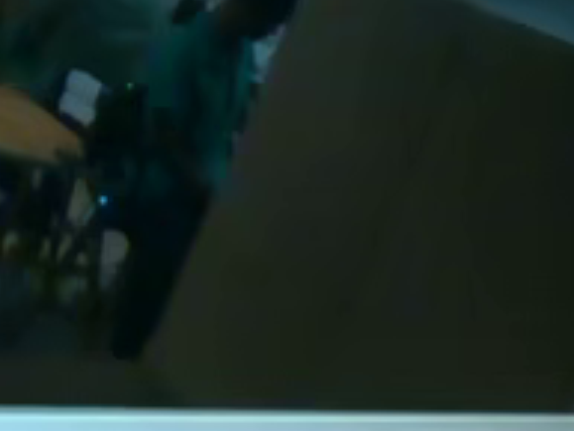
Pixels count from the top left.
Which one is closer up, the point at (298, 349) or the point at (84, 260)? the point at (84, 260)
Figure out the depth difference between the point at (212, 337) and the closer point at (37, 269) 3.6 inches
How far is the point at (298, 349) from the point at (275, 4)? 10.4 inches
Could you estimate how far the point at (49, 355) is from the camera? 24.7 inches
What depth does the camera see the point at (560, 242) at? 34.9 inches
Tell me the distance from the camera to the point at (275, 4). 24.3 inches
Quick check: how far is the point at (49, 355) from the point at (84, 260)? 2.5 inches
